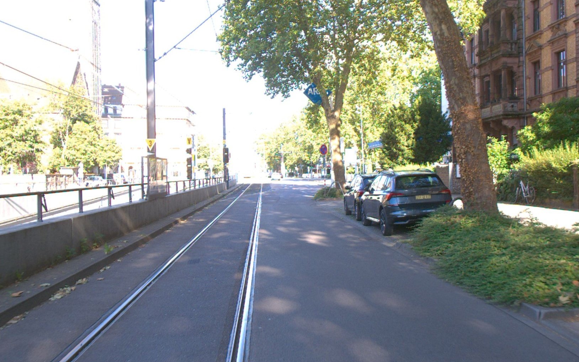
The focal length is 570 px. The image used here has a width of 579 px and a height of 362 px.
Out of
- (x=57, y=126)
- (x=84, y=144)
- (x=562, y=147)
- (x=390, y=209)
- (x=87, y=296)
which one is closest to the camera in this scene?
(x=87, y=296)

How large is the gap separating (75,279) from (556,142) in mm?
20319

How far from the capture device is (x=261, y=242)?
12.2 m

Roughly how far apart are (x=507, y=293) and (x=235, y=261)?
457cm

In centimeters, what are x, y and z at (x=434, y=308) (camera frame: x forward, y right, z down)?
(659, 165, 138)

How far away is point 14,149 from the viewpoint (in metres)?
45.6

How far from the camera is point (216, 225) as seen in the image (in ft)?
55.1

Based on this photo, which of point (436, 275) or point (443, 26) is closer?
point (436, 275)

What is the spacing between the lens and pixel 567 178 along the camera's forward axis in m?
19.5

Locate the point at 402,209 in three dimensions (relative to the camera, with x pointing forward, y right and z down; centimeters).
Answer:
(1376, 270, 65)

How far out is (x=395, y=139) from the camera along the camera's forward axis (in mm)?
45462

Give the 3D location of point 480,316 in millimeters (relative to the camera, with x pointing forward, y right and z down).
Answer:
(6129, 2013, 1363)

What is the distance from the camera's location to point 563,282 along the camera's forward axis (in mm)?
6484

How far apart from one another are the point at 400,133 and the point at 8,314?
130 feet

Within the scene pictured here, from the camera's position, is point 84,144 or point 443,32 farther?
point 84,144

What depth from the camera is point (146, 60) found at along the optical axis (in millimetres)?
17538

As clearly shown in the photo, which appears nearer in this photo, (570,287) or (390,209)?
(570,287)

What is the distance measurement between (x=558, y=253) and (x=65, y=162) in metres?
72.6

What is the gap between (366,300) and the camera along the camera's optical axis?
6.80 meters

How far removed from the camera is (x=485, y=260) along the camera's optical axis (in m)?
7.90

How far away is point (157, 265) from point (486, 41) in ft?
126

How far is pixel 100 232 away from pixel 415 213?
7264 millimetres

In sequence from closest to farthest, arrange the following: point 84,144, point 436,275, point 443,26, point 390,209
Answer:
point 436,275
point 443,26
point 390,209
point 84,144
